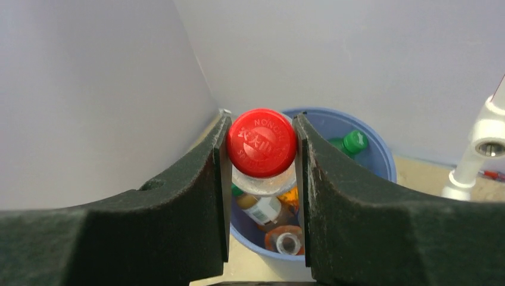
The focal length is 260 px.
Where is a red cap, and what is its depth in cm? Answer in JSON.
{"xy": [262, 137], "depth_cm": 11.8}
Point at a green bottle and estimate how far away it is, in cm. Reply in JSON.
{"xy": [351, 144], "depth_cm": 41.9}
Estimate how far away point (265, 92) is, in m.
0.688
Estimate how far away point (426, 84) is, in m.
0.480
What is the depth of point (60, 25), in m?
0.499
